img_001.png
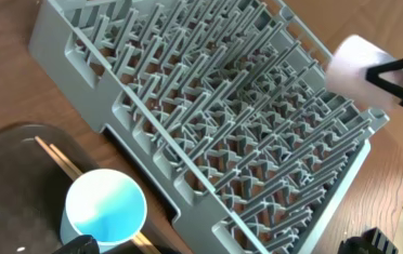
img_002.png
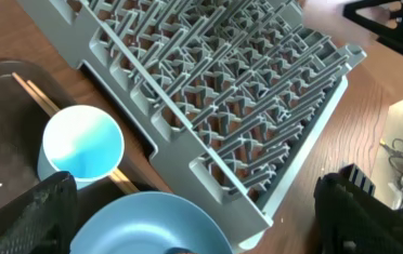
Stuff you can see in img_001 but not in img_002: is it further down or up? Up
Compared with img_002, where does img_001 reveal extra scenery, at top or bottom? Top
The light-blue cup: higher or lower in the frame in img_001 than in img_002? Lower
